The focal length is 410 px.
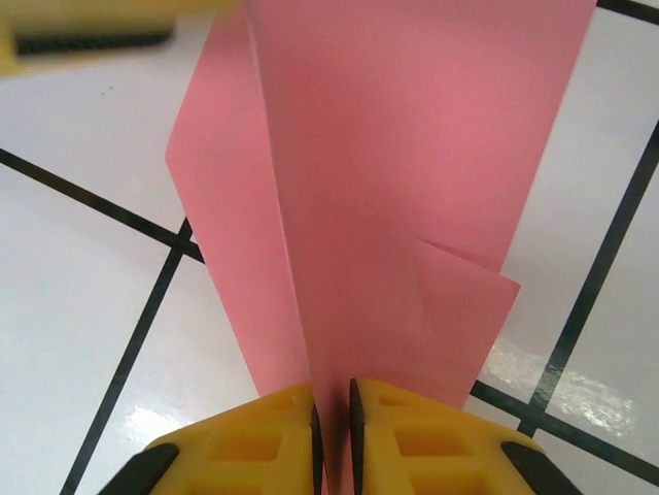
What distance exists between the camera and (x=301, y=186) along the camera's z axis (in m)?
0.11

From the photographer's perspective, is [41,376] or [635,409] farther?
[41,376]

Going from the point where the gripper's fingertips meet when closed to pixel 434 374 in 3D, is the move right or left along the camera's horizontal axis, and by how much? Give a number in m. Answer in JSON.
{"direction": "right", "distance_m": 0.023}

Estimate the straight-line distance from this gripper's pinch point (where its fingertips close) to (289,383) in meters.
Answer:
0.02

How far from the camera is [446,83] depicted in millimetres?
103

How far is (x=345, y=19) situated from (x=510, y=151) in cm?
5.5

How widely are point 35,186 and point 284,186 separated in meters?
0.08

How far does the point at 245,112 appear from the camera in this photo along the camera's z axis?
11.1 cm

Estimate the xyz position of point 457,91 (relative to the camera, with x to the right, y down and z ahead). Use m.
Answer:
(0.033, -0.041, 0.102)

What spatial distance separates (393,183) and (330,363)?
0.05m

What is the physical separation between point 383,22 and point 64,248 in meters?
0.11

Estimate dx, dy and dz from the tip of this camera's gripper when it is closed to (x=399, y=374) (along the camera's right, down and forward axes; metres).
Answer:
(0.015, -0.004, 0.006)

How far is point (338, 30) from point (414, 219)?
0.05 metres

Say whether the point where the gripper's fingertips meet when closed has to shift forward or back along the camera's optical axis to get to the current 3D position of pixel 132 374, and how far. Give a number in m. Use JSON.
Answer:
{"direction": "forward", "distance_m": 0.018}

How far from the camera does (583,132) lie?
0.10 m

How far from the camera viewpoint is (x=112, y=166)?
4.57 inches

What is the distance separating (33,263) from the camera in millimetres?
118

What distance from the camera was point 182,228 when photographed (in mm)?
112

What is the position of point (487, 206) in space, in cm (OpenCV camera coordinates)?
(3.9, -1.1, 10.0)

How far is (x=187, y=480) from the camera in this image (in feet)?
0.18

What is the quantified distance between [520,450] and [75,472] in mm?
116

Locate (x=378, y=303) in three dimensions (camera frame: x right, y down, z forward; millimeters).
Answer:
(12, 13, 101)

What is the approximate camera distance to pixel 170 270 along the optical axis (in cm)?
11.2
